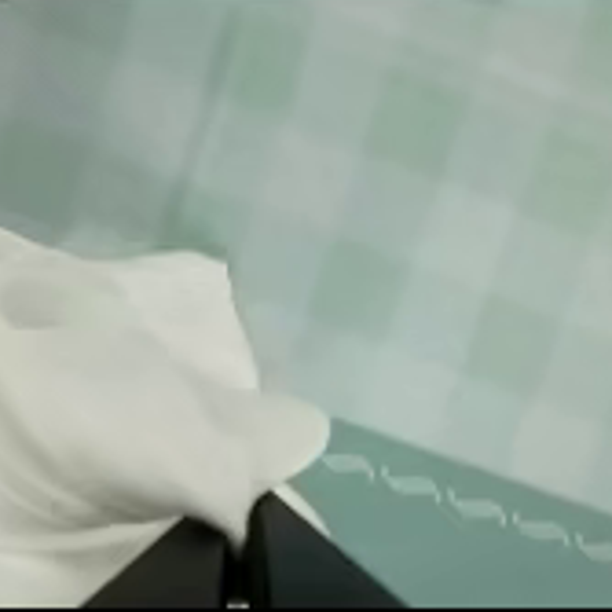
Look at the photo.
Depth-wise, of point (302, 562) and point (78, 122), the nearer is point (302, 562).
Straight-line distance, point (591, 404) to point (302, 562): 32 centimetres.
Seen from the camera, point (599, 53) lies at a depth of 42 centimetres.
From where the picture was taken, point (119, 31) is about 39 centimetres away.
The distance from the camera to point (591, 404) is 43 centimetres.
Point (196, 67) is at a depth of 39 centimetres.
